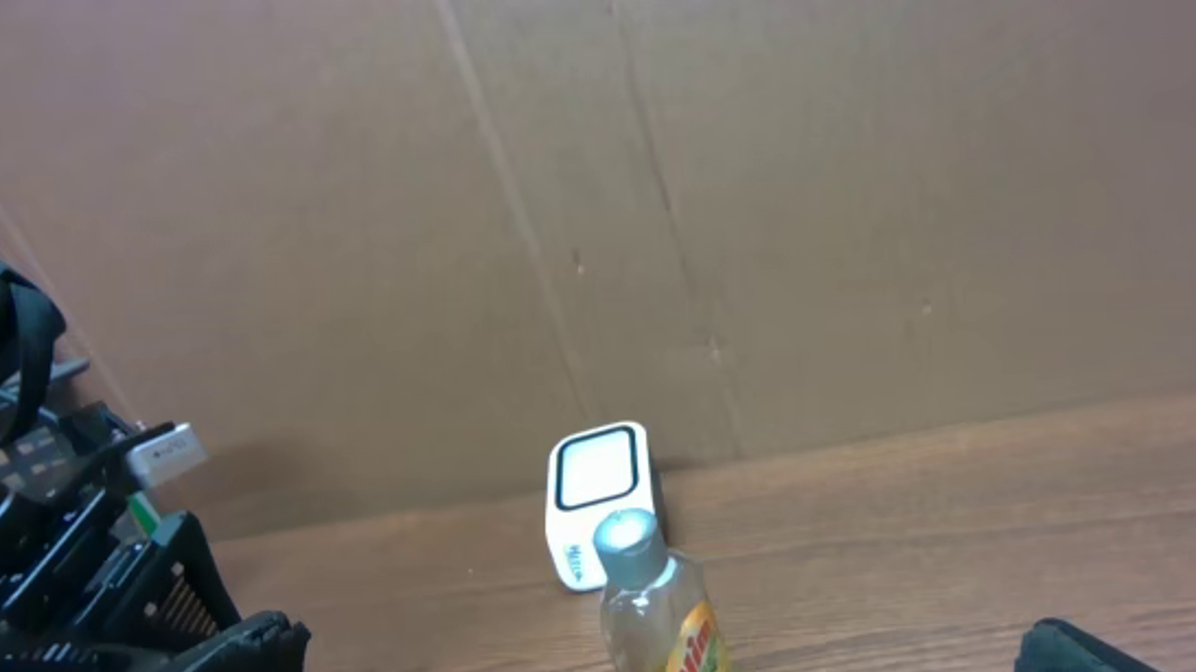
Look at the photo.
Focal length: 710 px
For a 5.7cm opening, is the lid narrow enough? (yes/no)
yes
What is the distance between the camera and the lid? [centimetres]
approximately 31.5cm
